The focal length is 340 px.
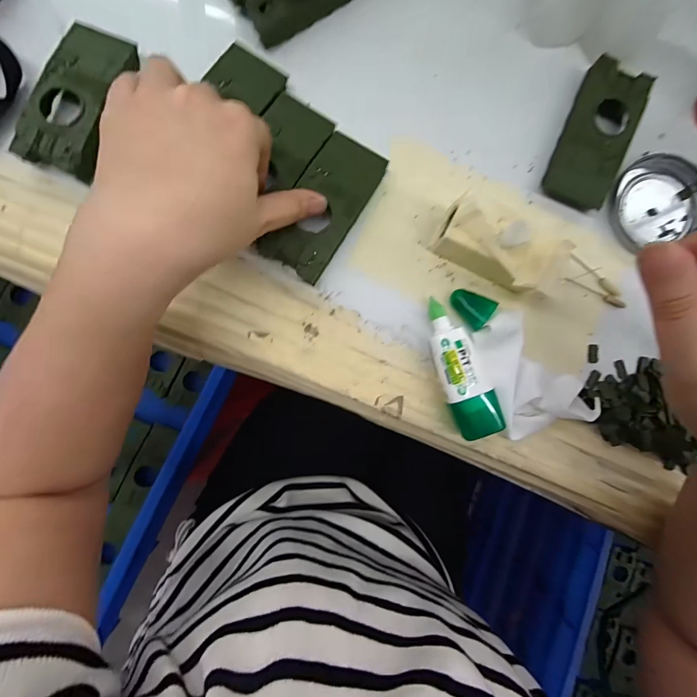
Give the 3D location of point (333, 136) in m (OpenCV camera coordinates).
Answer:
(-0.011, -0.150, 0.240)

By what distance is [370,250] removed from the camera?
0.836 ft

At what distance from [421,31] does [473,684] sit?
441 mm

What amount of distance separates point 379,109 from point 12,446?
0.323m

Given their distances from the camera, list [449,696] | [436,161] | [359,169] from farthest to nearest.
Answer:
[436,161] → [359,169] → [449,696]

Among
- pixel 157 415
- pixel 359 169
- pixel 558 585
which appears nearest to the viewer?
pixel 359 169

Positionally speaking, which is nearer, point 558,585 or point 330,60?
point 330,60

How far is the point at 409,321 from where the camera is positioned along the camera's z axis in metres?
0.254

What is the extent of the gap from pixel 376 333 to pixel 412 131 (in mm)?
157

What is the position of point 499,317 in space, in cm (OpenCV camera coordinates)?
(10.3, -2.1, 23.5)

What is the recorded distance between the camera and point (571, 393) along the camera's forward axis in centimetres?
25.0

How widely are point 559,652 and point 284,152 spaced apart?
0.761 metres

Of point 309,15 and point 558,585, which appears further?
point 558,585

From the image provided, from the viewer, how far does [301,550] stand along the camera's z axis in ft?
0.812

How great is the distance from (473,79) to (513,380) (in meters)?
0.232

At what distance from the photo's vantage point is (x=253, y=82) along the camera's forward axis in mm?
239

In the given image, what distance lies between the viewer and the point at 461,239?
22.6 centimetres

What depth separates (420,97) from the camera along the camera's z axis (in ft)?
0.862

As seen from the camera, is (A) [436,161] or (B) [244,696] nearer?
(B) [244,696]

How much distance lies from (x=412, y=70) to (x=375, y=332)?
206 millimetres

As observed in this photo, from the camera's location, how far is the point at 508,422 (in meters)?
0.243

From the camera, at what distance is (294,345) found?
0.809 ft

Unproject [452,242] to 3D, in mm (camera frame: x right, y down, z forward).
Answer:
(70, -71, 228)
